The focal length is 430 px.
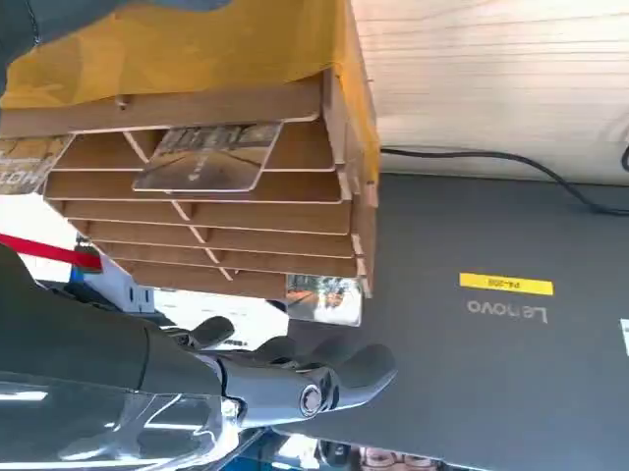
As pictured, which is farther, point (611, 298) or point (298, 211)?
point (611, 298)

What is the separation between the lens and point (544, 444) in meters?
0.31

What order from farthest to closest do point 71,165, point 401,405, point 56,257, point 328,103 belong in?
point 56,257
point 401,405
point 71,165
point 328,103

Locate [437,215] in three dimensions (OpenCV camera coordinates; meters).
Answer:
(0.114, -0.019, 0.408)

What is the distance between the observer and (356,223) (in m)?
0.24

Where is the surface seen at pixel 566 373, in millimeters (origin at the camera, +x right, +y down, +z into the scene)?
(190, 105, 334)

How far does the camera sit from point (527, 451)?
0.31 metres

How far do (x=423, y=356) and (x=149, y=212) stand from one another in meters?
0.24

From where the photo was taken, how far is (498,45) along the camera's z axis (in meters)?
0.23

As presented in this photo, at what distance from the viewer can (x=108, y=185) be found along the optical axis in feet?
0.84

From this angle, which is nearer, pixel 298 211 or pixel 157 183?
pixel 157 183

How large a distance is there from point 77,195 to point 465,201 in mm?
331

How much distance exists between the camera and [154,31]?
19.8 cm

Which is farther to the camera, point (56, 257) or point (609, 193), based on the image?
point (56, 257)

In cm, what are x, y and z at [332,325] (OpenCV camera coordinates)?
(1.4, 7.5, 35.9)

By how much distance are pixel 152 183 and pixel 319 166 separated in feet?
0.25

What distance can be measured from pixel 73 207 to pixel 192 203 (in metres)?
0.09

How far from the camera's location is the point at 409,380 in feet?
1.11

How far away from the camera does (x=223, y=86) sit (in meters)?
0.18

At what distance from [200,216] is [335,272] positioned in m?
0.10

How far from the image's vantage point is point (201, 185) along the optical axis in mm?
162

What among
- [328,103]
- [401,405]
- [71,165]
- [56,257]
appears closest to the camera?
[328,103]
